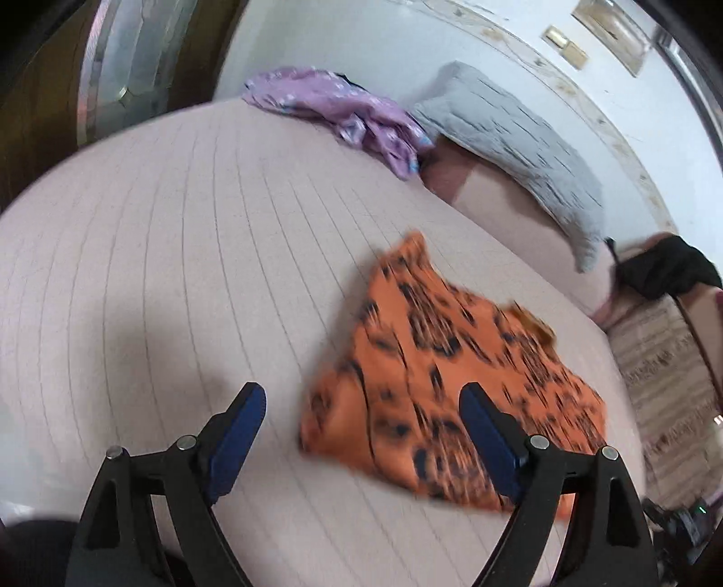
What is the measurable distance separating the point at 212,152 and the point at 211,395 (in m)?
0.330

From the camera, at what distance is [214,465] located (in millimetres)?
62

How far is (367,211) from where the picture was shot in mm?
357

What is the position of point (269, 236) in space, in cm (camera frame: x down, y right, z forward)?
(-6.7, -8.3, 23.8)

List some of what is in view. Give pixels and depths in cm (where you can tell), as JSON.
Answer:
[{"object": "bed", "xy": [157, 234], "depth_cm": 17.9}, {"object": "orange garment", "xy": [447, 375]}]

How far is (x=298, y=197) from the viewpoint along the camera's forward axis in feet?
1.000

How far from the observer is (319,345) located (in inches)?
7.49

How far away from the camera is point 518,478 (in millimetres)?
59

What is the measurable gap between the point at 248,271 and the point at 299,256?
53mm

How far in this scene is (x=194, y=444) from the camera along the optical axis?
65mm

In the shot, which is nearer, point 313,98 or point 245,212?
point 245,212

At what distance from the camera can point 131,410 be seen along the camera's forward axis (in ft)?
0.344

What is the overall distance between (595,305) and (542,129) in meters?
0.580

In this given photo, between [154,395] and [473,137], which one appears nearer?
[154,395]

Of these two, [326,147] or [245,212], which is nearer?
[245,212]

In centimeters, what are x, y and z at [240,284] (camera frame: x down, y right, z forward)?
(-1.9, -8.9, 19.1)

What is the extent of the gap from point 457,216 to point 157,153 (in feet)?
1.880

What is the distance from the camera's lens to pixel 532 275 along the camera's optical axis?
0.589 metres
